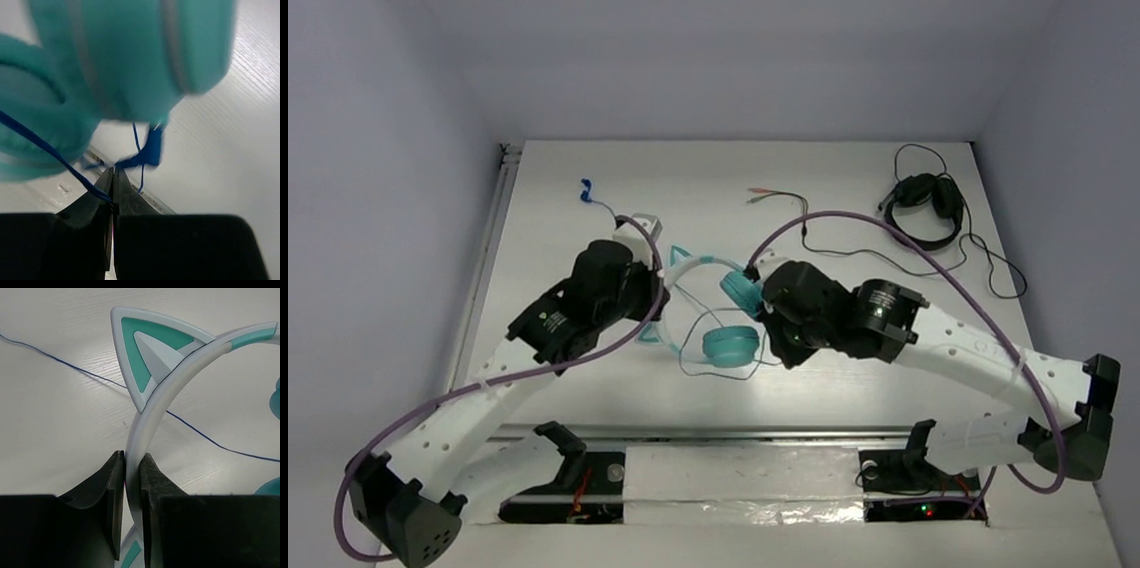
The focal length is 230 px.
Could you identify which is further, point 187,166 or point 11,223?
point 187,166

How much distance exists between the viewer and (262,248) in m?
0.382

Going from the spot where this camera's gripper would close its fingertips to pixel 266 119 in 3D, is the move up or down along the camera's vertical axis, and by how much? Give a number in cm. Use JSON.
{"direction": "up", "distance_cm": 4.8}

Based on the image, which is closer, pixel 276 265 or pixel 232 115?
pixel 232 115

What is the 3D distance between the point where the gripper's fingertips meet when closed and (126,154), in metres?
0.195

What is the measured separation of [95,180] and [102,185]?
0.257m

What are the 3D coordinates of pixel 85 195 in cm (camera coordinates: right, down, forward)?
(-2.2, 2.3, 9.3)

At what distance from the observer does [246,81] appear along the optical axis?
0.310 meters

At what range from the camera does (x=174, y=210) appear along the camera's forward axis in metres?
0.367

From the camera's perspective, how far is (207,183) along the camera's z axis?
1.155 ft

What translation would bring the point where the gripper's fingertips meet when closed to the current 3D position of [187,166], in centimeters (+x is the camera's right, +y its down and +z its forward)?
(8.6, 1.8, 19.7)

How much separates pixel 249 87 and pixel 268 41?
0.058m

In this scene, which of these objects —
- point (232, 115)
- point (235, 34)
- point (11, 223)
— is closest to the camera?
point (11, 223)

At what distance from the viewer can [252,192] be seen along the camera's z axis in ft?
1.162

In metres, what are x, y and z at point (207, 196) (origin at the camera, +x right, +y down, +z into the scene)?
(0.102, 0.087, 0.358)

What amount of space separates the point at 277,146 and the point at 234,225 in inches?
13.74

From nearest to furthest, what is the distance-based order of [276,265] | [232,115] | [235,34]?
[235,34] → [232,115] → [276,265]

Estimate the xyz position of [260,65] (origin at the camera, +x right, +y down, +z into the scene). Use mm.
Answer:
(152, -96, 304)

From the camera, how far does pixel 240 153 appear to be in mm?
337

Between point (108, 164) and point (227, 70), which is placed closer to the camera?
point (227, 70)

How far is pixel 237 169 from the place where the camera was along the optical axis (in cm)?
34.5

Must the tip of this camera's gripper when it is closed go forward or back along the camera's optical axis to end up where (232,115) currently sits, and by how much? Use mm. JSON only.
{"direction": "forward", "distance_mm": 175}

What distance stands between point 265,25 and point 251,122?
0.398ft

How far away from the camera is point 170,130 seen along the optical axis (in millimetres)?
331

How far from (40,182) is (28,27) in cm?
22.7

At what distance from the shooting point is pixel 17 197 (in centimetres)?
36.5
